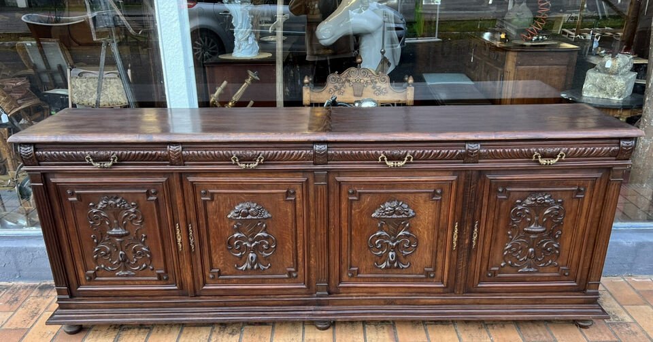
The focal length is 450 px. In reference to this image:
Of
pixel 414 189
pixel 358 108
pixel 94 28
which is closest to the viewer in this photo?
pixel 414 189

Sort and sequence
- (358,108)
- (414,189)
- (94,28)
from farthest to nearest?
(94,28), (358,108), (414,189)

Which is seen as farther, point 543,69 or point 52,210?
point 543,69

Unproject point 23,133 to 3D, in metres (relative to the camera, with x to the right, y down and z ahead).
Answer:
(-1.17, -0.14, 1.73)

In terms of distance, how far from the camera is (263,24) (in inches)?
118

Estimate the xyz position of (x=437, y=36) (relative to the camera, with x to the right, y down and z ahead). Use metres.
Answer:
(0.83, -1.01, 3.35)

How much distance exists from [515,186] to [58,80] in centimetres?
265

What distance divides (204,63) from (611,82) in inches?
97.9

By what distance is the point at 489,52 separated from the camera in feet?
10.9

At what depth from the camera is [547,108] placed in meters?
2.06

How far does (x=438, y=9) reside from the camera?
11.0 ft

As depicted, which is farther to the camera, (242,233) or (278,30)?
(278,30)

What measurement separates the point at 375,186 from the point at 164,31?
1.51 m

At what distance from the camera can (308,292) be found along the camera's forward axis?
199cm

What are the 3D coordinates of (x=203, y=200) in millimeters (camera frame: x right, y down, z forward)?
(-503, 121, 1819)

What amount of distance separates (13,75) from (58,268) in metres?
1.47

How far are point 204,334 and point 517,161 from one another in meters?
1.55

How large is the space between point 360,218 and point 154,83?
174 centimetres

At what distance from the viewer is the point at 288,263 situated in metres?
1.94

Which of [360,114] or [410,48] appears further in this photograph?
[410,48]

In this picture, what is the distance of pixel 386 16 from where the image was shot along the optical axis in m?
3.19

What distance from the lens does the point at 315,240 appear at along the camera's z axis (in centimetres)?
189

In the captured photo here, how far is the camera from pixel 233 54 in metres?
2.99
